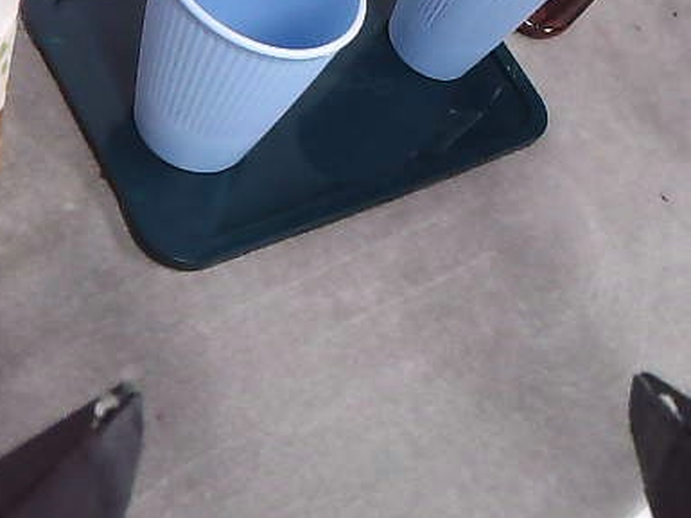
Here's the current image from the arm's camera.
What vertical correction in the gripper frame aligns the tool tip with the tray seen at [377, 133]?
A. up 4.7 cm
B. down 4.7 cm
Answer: B
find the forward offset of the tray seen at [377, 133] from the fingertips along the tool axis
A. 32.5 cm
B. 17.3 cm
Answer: A
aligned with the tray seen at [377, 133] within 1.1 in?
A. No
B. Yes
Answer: A
